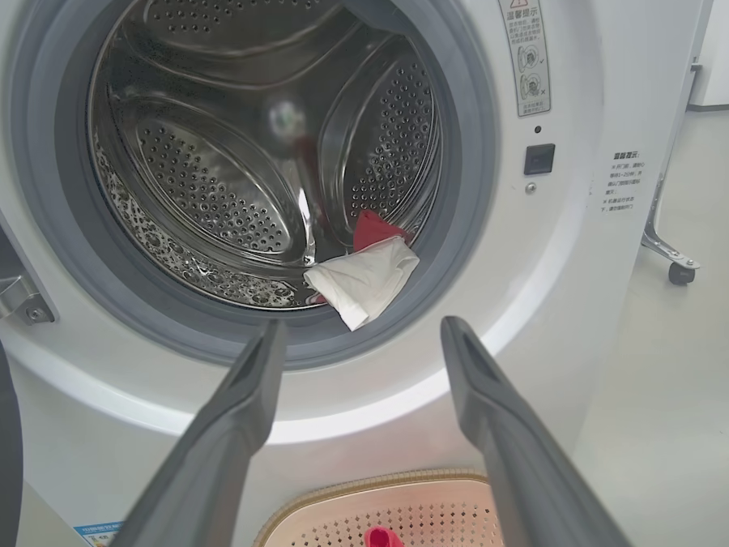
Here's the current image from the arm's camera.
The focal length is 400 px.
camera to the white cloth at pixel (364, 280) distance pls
34.5 cm
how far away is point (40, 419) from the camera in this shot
35.0 cm
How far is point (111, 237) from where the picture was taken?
31.1 cm
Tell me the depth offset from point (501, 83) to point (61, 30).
-5.4 cm
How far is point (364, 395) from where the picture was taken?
39.3 cm
